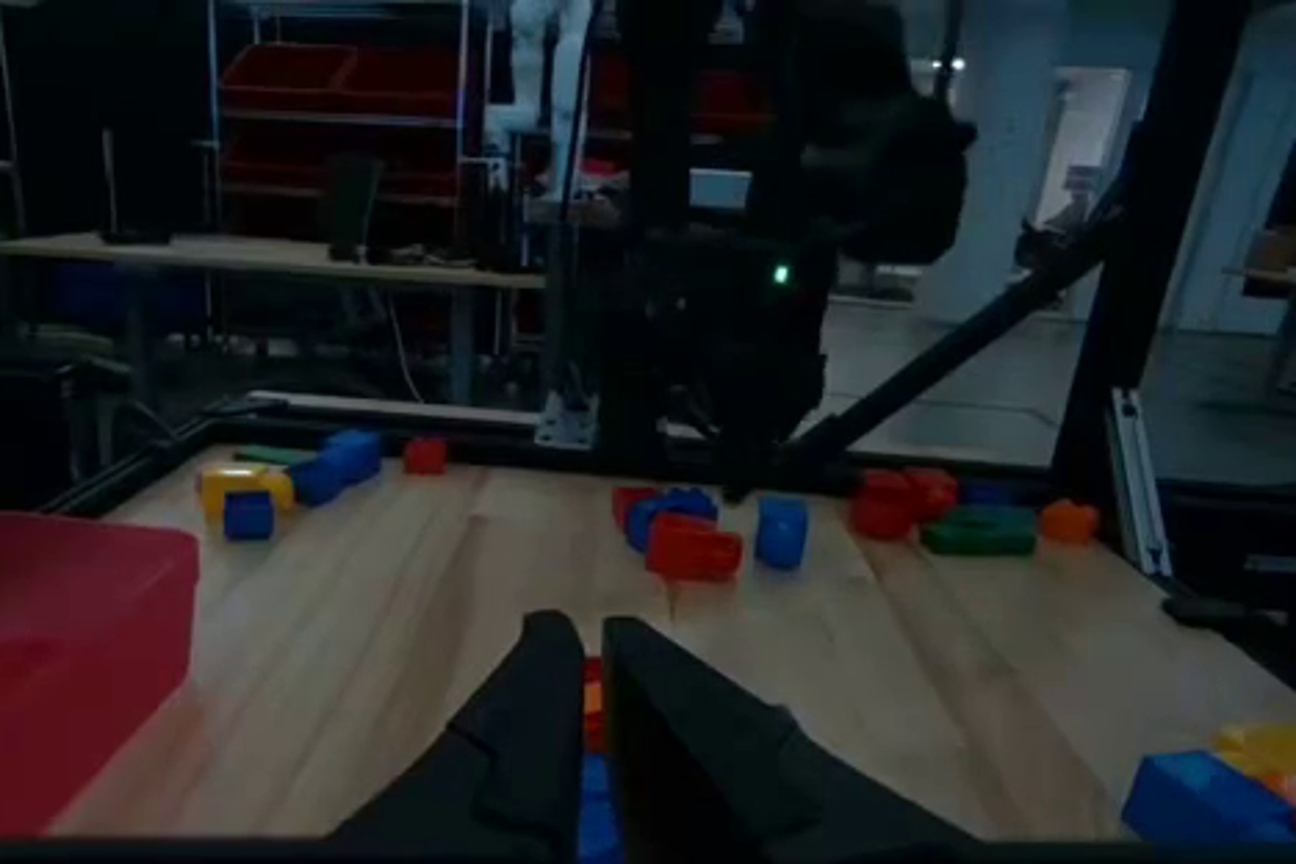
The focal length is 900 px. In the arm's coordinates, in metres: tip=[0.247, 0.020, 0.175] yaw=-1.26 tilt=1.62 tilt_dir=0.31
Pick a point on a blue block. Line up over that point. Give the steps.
Blue block: pixel (1197, 804)
Where the gripper would land: below the image
Offset right in the image: about 0.258 m
Offset up in the image: about 0.193 m
Image right, in the arm's axes = (cos(yaw), sin(yaw)) = (cos(-1.26), sin(-1.26)) = (0.306, -0.952)
Image up, in the arm's axes = (-sin(yaw), cos(yaw)) = (0.952, 0.306)
Move = offset right * image right + offset up * image up = 0.258 * (0.306, -0.952) + 0.193 * (0.952, 0.306) = (0.263, -0.187) m
Goal = tip + move = (0.247, 0.020) + (0.263, -0.187) = (0.510, -0.167) m
Length of the move = sqrt(0.263^2 + (-0.187)^2) = 0.323 m
Lined up already (within 0.02 m)? 0.323 >= 0.02, so no
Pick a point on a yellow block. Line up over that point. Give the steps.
Yellow block: pixel (1266, 749)
Where the gripper would land: below the image
Offset right in the image: about 0.316 m
Offset up in the image: about 0.232 m
Image right, in the arm's axes = (cos(yaw), sin(yaw)) = (cos(-1.26), sin(-1.26)) = (0.306, -0.952)
Image up, in the arm's axes = (-sin(yaw), cos(yaw)) = (0.952, 0.306)
Move = offset right * image right + offset up * image up = 0.316 * (0.306, -0.952) + 0.232 * (0.952, 0.306) = (0.318, -0.230) m
Goal = tip + move = (0.247, 0.020) + (0.318, -0.230) = (0.565, -0.210) m
Length of the move = sqrt(0.318^2 + (-0.230)^2) = 0.392 m
Lined up already (within 0.02 m)? 0.392 >= 0.02, so no
